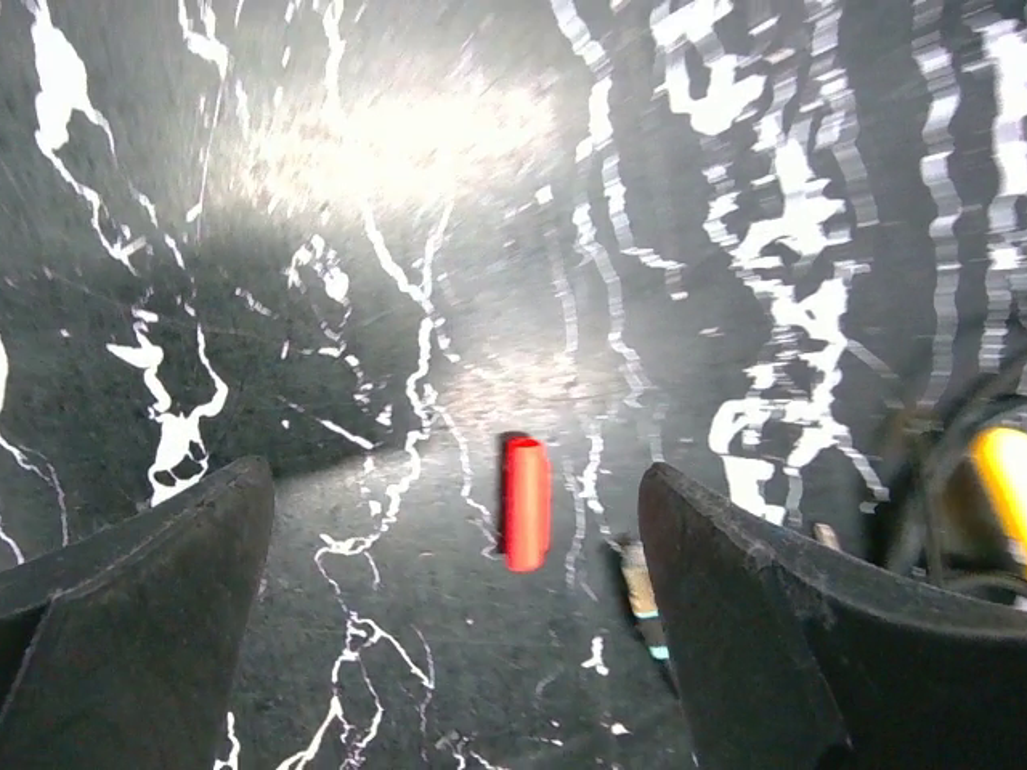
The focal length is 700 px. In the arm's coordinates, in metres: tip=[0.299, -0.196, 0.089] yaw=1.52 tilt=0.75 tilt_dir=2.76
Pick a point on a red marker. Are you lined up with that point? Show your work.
Red marker: at (525, 456)
Going straight down, the gripper lands at: (390, 412)
Gap right in the image ≈ 0.041 m
Gap up in the image ≈ -0.015 m
Image right, in the arm's axes = (cos(yaw), sin(yaw)) = (cos(1.52), sin(1.52)) = (0.051, 0.999)
Image up, in the arm's axes = (-sin(yaw), cos(yaw)) = (-0.999, 0.051)
Move = gap right * image right + gap up * image up = 0.041 * (0.051, 0.999) + (-0.015) * (-0.999, 0.051) = (0.017, 0.040) m
New position = tip + move = (0.299, -0.196) + (0.017, 0.040) = (0.316, -0.156) m
Distance to move = sqrt(0.017^2 + 0.040^2) = 0.043 m
Lined up (within 0.02 m)? 0.043 >= 0.02, so no
